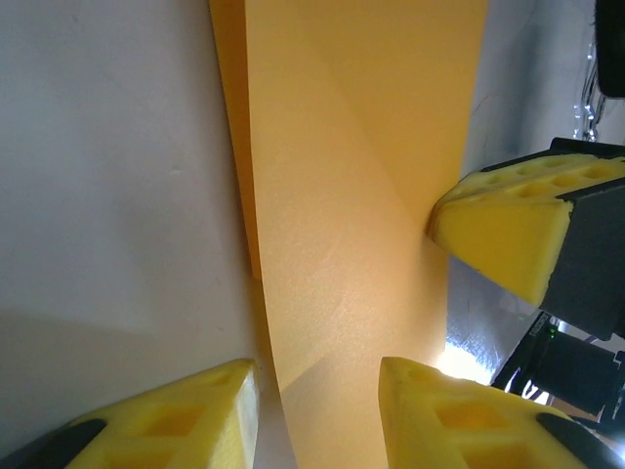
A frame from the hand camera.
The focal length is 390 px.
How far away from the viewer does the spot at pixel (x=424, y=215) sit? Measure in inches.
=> Approximately 5.2in.
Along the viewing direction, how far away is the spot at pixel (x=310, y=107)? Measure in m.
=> Close to 0.081m.
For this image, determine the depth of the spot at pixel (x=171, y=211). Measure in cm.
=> It's roughly 6.6cm from the lens.
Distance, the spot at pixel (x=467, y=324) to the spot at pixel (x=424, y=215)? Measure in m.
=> Looks like 0.107m.
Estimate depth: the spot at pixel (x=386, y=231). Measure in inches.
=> 4.6in, roughly.
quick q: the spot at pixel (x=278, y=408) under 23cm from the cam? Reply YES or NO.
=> YES
